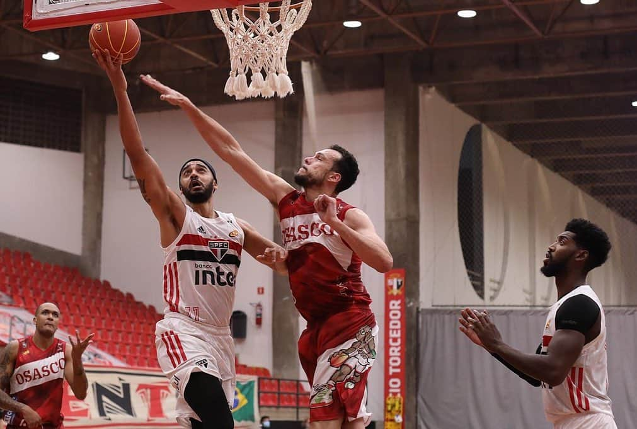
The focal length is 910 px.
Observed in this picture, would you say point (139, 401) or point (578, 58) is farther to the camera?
point (578, 58)

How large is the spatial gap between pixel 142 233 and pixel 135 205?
0.71 meters

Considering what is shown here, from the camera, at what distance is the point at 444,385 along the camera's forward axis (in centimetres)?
1773

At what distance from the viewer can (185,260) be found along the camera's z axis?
5.26 meters

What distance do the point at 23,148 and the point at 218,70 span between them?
4644 millimetres

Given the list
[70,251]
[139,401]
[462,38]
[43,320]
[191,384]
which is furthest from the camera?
[70,251]

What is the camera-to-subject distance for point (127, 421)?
44.5 feet

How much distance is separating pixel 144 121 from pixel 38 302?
218 inches

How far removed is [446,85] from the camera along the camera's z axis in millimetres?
19891

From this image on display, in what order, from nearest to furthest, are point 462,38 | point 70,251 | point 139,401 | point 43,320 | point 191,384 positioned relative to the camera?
point 191,384 < point 43,320 < point 139,401 < point 462,38 < point 70,251

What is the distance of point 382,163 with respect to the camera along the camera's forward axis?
1858cm

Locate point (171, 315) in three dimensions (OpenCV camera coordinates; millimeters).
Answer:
(-847, 582, 5238)

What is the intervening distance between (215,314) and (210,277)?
8.4 inches

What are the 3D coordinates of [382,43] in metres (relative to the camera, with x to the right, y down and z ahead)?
(1.29, -3.43, 18.16)

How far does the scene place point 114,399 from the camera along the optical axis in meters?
13.6

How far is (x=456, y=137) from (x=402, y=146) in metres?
2.20

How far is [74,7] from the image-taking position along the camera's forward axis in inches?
251

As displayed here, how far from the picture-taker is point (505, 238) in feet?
69.9

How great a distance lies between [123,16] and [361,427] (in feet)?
10.1

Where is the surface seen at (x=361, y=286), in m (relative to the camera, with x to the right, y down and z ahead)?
(0.25, 0.42, 5.31)

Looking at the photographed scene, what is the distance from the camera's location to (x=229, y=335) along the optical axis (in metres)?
5.41

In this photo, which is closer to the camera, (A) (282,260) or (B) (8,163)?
(A) (282,260)

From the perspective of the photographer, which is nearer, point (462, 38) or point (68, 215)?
point (462, 38)
